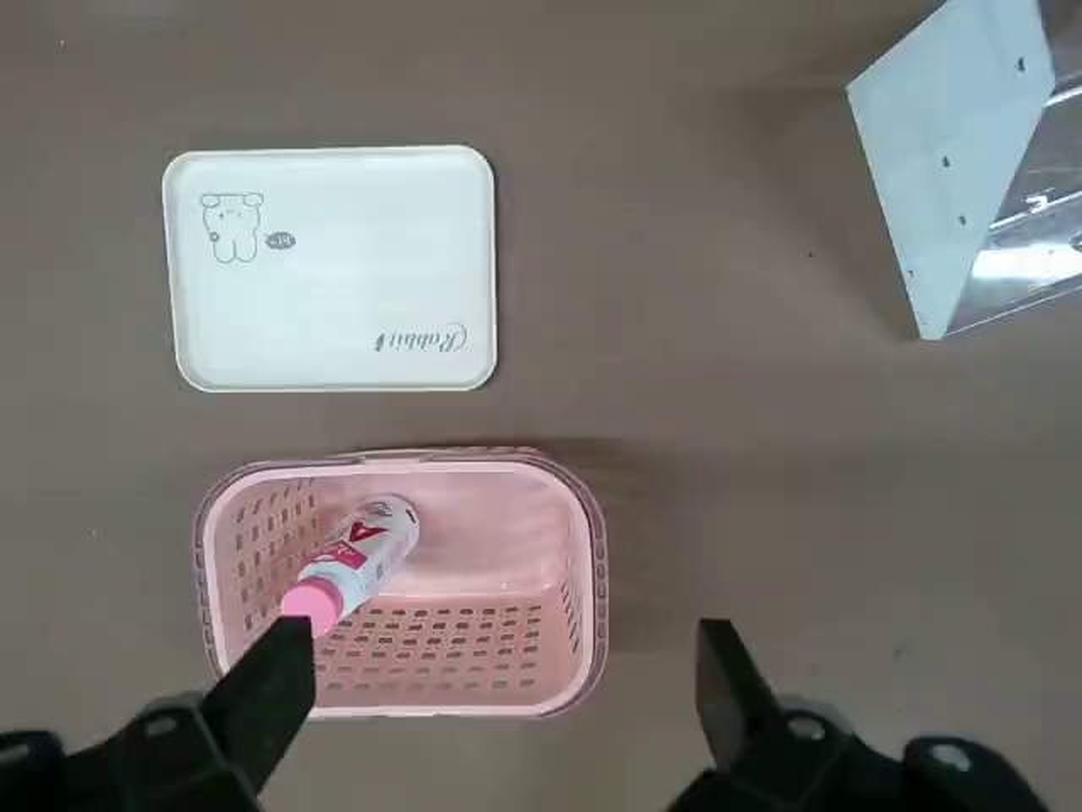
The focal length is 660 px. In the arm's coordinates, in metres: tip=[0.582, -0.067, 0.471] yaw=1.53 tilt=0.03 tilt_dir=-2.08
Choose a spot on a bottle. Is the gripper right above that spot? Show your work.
Bottle: at (352, 559)
Where the gripper would land: (556, 412)
Offset right in the image ≈ -0.150 m
Offset up in the image ≈ -0.095 m
Image right, in the arm's axes = (cos(yaw), sin(yaw)) = (cos(1.53), sin(1.53)) = (0.041, 0.999)
Image up, in the arm's axes = (-sin(yaw), cos(yaw)) = (-0.999, 0.041)
Move = offset right · image right + offset up · image up = -0.150 · (0.041, 0.999) + (-0.095) · (-0.999, 0.041) = (0.089, -0.154) m
Target = tip + move = (0.582, -0.067) + (0.089, -0.154) = (0.671, -0.221) m
Length of the move = √(0.089² + (-0.154)²) = 0.178 m
Lined up (within 0.02 m)? 0.178 ≥ 0.02, so no
